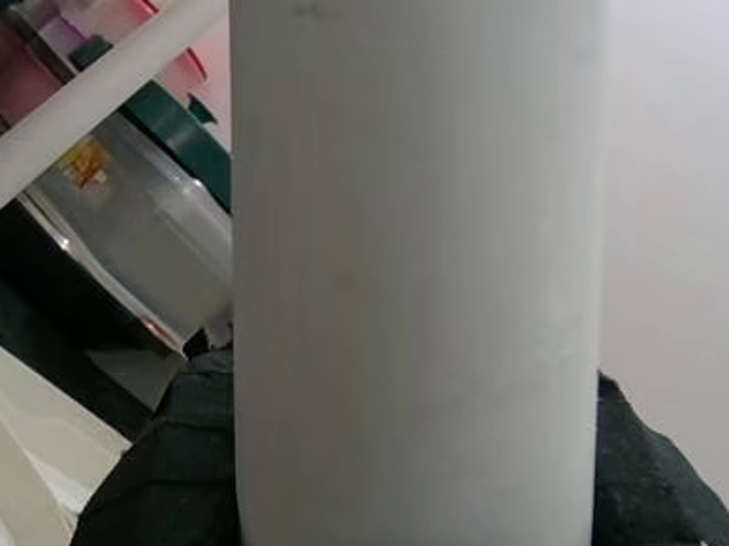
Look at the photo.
Question: I want to know how far the point at (x=375, y=358) is from the camera. (Unit: centimetres) Use a full sentence.
Answer: From the viewpoint of this photo, the point at (x=375, y=358) is 5.5 cm away.

Question: how far between the point at (x=189, y=206) and the leg at (x=421, y=264)
(Unit: centimetres) Use a full sentence.
Answer: A string stretched from the point at (x=189, y=206) to the leg at (x=421, y=264) would measure 83.2 cm.

Question: How far off is the leg at (x=421, y=264) from whoever took this picture in centimetres? Use a full sentence.
Answer: The depth of the leg at (x=421, y=264) is 5.5 cm.

Question: Measure the point at (x=291, y=83) to the point at (x=375, y=358), straight line. (Unit: centimetres) Use a full sentence.
Answer: The distance separating the point at (x=291, y=83) and the point at (x=375, y=358) is roughly 2.2 cm.

Question: Estimate how far from the lens the point at (x=283, y=264) is. (Unit: centimetres) Use a full sentence.
Answer: The depth of the point at (x=283, y=264) is 5.8 cm.

Question: What's the camera's distance to the point at (x=368, y=309) in centimetres? Use a full sentence.
Answer: Along the camera's viewing axis, the point at (x=368, y=309) is 5.5 cm out.

Question: Which of the point at (x=388, y=29) and the point at (x=189, y=206) is the camera farther from? Use a full sentence.
Answer: Of the point at (x=388, y=29) and the point at (x=189, y=206), the more remote from the camera is the point at (x=189, y=206).

Question: How far is the point at (x=283, y=264) located from the point at (x=368, y=309) in centimetres? Use a full sentence.
Answer: From the point at (x=283, y=264) to the point at (x=368, y=309) it is 0.8 cm.

